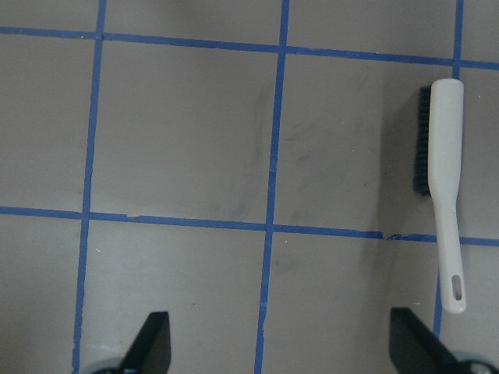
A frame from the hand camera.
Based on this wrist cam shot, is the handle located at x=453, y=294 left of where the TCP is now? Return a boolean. false
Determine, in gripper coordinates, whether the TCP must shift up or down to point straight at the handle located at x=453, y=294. Down.
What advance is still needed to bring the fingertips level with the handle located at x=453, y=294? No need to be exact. 24 centimetres forward.
